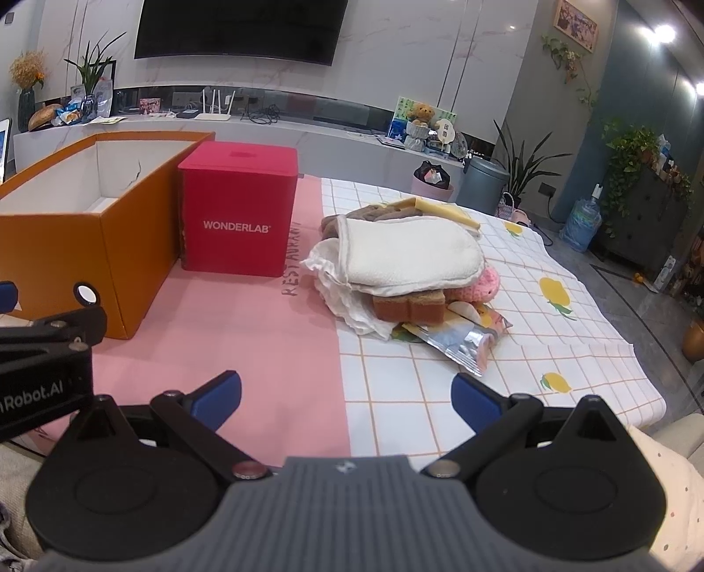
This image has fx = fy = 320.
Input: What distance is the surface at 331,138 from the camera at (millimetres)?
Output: 1573
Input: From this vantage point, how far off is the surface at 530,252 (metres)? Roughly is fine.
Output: 0.60
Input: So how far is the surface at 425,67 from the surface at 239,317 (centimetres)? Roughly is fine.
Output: 193
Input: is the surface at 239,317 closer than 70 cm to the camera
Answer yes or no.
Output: yes
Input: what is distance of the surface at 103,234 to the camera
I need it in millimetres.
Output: 179
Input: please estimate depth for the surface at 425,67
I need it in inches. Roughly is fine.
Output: 61
